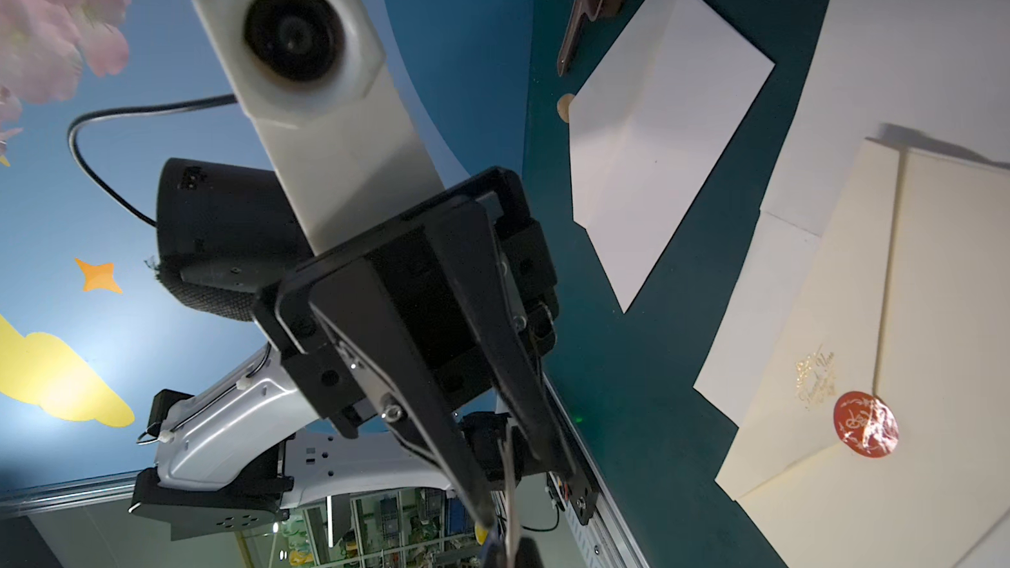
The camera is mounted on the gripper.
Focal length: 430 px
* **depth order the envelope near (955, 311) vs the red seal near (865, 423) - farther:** The red seal.
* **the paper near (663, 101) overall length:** 21.0 centimetres.
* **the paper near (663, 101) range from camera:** 33.7 centimetres.
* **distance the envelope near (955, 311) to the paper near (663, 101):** 23.2 centimetres.
